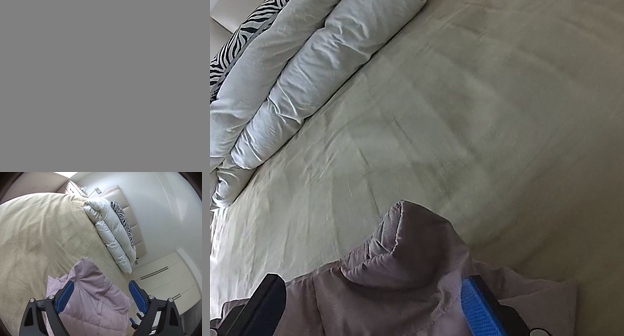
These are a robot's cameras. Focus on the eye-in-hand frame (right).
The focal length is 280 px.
- point <316, 189> distance from viewpoint: 46.0 centimeters
- point <244, 17> camera range: 112.5 centimeters
- sensor-to-point <384, 147> distance: 39.4 centimeters
- depth reading for point <557, 219>: 19.5 centimeters
- camera-to-point <273, 3> distance: 56.8 centimeters
